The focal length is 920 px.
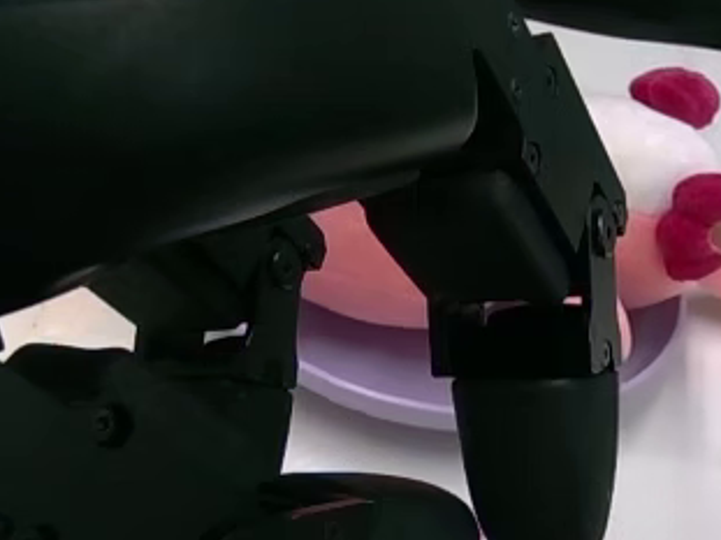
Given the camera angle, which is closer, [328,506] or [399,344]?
[328,506]

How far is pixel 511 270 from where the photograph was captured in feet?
0.43

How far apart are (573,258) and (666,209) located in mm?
186

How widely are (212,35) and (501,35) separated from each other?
0.05 m

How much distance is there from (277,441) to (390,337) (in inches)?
8.08

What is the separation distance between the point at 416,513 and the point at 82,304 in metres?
0.23

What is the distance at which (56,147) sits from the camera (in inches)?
2.55

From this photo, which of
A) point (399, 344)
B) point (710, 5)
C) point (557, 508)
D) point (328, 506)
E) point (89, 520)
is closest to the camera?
point (89, 520)

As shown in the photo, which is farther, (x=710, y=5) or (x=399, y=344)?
(x=710, y=5)

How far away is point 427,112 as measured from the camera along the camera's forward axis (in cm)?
8.4

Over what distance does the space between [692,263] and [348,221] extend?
0.12 m

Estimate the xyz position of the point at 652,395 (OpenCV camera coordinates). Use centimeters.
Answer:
(11.2, 4.7, 33.9)

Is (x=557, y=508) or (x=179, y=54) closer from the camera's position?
(x=179, y=54)

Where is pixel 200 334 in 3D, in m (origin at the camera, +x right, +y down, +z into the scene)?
(-0.022, 0.009, 0.130)

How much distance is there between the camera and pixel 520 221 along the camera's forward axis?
0.12 metres

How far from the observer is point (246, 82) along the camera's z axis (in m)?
0.07

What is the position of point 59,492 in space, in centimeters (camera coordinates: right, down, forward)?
(-2.8, 2.1, 8.9)

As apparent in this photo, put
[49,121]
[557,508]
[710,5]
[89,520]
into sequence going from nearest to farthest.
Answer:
1. [49,121]
2. [89,520]
3. [557,508]
4. [710,5]

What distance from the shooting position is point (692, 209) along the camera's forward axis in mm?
294

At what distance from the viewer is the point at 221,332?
13.2 centimetres

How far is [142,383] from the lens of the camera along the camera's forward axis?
0.10m

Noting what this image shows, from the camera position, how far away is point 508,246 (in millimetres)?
126

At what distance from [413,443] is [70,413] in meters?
0.22
